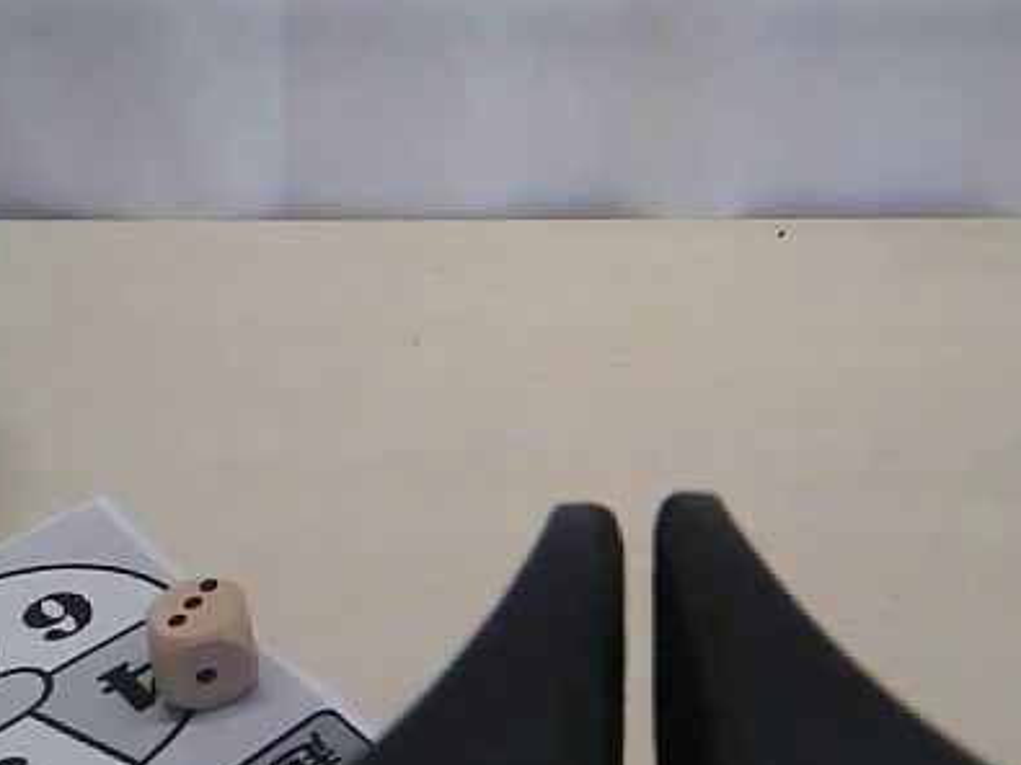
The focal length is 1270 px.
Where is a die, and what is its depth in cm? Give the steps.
Pixel: (205, 642)
Opposite edges: (193, 583), (211, 708)
Size in the image = sqrt((211 - 193)^2 + (708 - 583)^2) = 126 px
Real size: about 3.8 cm
Distance from the camera = focal length * real size / size in the image = 1270 * 3.8 / 126 = 38.3 cm
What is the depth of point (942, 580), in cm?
45.1
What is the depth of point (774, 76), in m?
0.69
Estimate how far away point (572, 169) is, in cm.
71.1
